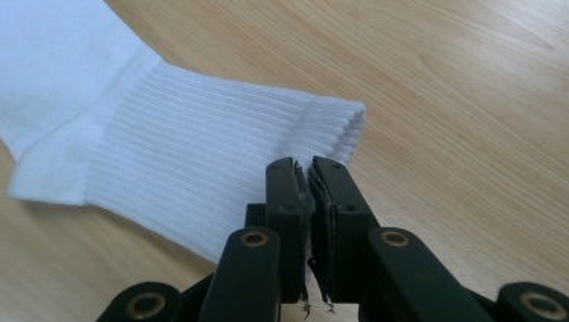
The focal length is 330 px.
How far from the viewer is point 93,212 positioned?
150 mm

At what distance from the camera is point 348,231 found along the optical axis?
76 mm

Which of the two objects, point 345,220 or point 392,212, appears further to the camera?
point 392,212

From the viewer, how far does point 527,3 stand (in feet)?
0.670

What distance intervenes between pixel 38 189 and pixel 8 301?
0.049 m

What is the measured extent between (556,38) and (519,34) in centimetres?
2.0

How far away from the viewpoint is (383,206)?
0.155 meters

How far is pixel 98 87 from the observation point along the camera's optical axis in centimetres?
16.6

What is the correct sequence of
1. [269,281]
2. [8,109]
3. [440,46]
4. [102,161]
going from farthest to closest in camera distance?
[440,46] > [8,109] > [102,161] > [269,281]

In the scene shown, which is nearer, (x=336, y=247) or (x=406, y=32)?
(x=336, y=247)

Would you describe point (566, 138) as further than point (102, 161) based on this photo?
Yes

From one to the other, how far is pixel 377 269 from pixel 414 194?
0.333ft

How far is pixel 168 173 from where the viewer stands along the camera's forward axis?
0.132 m

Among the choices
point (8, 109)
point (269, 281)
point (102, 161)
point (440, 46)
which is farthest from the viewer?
point (440, 46)

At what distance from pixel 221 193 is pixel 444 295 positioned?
85 mm

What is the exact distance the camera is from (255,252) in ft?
0.218

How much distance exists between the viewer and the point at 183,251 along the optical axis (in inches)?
5.69

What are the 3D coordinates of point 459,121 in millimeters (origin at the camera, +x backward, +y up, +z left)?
(-173, 20, -90)

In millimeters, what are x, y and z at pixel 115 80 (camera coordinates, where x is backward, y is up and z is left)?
(-167, 41, 87)

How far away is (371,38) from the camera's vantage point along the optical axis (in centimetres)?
19.2

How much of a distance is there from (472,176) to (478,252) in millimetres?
36

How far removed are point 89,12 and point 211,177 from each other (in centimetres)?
13.5

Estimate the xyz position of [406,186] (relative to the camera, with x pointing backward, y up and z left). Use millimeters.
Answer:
(-159, -12, -58)
